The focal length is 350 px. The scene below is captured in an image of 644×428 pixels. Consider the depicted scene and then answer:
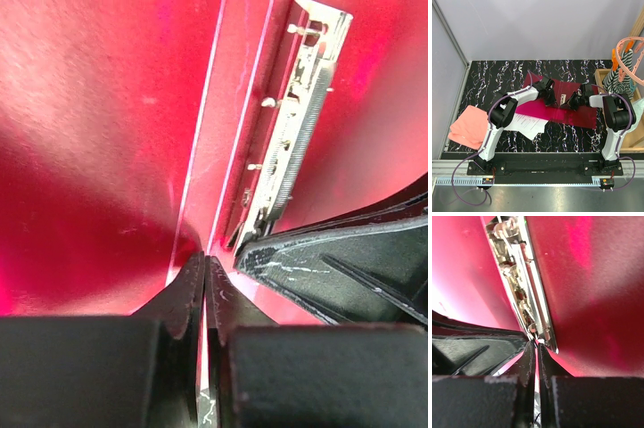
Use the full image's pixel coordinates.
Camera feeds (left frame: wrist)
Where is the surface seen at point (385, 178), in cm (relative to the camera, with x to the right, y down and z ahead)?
(10.7, -2.2, 21.7)

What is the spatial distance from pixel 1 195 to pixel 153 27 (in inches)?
2.35

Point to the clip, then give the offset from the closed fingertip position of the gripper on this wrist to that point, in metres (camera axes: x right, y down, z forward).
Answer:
(290, 133), offset (0.034, -0.053, -0.010)

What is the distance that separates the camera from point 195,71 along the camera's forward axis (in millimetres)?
106

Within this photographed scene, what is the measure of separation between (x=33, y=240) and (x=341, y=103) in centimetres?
13.4

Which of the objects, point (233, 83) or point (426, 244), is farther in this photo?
point (426, 244)

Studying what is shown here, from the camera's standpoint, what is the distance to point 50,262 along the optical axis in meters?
0.11

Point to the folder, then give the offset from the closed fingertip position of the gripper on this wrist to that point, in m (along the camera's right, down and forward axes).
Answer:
[57, 133], offset (-0.038, -0.042, -0.058)

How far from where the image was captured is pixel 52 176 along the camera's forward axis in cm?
9.5

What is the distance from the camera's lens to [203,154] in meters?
0.13

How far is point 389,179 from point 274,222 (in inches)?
4.17

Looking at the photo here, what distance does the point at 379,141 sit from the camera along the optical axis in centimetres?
19.0

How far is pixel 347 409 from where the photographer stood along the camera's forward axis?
0.094 feet

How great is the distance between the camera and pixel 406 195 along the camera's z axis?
0.16m

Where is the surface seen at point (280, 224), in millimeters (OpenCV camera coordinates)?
(33, 5, 172)

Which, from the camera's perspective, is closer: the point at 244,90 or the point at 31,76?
the point at 31,76

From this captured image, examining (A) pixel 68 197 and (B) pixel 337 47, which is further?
(B) pixel 337 47

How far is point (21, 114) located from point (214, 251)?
0.10m

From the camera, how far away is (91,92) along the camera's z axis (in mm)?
91
